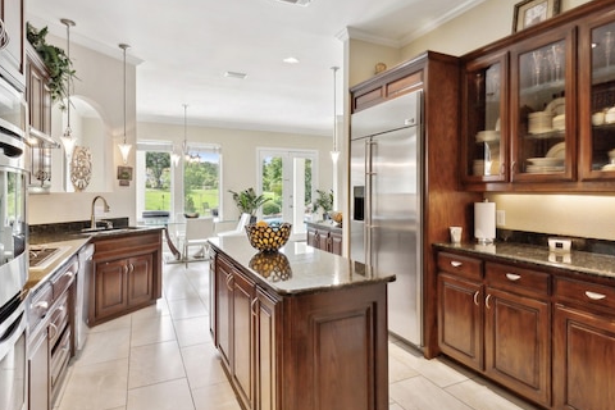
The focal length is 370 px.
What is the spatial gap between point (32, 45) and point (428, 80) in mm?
3162

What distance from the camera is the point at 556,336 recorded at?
206 cm

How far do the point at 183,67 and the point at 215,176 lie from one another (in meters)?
3.74

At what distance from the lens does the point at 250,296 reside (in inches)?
79.3

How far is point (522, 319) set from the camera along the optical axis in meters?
2.25

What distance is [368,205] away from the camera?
345 centimetres

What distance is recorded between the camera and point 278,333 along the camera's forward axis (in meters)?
1.66

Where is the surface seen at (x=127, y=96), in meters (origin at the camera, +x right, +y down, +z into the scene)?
(-2.17, -1.32, 4.47)

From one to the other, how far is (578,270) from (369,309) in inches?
45.5

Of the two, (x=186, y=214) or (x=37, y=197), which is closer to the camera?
(x=37, y=197)

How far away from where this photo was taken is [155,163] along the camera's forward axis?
7.74 metres

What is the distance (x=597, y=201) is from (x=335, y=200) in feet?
17.5

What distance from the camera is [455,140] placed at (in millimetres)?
2963

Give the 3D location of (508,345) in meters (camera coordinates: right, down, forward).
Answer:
(1.29, 0.90, 2.35)

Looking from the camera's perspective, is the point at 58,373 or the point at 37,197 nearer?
the point at 58,373

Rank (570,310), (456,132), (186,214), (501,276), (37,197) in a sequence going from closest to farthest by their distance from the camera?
(570,310)
(501,276)
(456,132)
(37,197)
(186,214)

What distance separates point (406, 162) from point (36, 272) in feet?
8.38

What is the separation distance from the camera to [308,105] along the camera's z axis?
6744mm

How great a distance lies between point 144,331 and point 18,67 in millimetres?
2804

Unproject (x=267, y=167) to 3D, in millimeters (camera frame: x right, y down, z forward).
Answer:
(-956, -924, 8825)

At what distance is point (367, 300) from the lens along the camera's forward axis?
1.81m

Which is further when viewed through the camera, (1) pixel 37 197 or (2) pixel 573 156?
(1) pixel 37 197

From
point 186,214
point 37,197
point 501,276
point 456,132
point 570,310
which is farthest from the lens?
point 186,214
